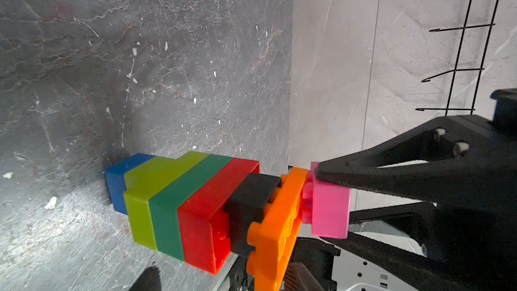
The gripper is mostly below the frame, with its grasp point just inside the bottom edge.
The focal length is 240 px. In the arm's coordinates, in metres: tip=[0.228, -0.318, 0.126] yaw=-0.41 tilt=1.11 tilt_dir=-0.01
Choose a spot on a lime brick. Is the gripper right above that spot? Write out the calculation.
Lime brick: pixel (143, 202)
Where the gripper would land: (65, 224)
Gap right in the image: about 0.009 m
Gap up in the image: about 0.020 m
Image right, in the arm's axes = (cos(yaw), sin(yaw)) = (cos(-0.41), sin(-0.41)) = (0.917, -0.399)
Image up, in the arm's axes = (-sin(yaw), cos(yaw)) = (0.399, 0.917)
Move = gap right * image right + gap up * image up = 0.009 * (0.917, -0.399) + 0.020 * (0.399, 0.917) = (0.016, 0.015) m
Target = tip + move = (0.228, -0.318) + (0.016, 0.015) = (0.244, -0.303) m
Distance to move = sqrt(0.016^2 + 0.015^2) = 0.022 m
Lined up (within 0.02 m)? 0.022 >= 0.02, so no
